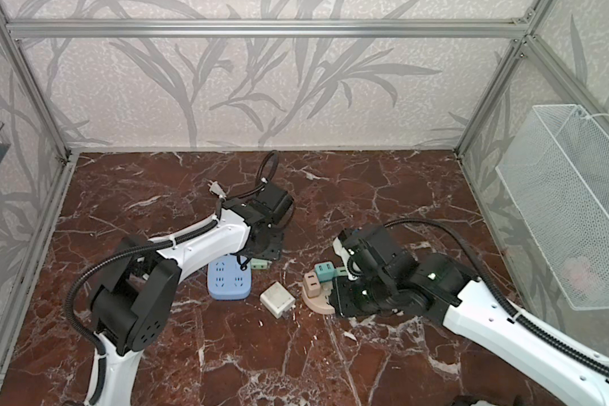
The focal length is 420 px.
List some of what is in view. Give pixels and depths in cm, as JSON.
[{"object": "white plug adapter", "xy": [276, 298], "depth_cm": 91.5}]
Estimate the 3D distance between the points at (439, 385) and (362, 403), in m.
0.164
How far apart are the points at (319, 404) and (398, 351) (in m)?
0.202
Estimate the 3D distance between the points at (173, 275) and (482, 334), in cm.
37.7
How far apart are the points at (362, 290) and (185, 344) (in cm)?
41.7
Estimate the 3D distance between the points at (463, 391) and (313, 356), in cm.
29.5
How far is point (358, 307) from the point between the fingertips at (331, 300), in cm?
10.7
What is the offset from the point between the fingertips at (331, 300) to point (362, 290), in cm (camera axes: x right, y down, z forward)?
2.4, -5.0, -12.3
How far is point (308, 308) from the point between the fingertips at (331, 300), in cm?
15.7
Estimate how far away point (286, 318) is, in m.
0.906
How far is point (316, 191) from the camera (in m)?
1.151
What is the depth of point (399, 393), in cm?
81.9
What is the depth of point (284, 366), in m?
0.851
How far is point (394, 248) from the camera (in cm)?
59.5
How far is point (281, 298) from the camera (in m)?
0.914
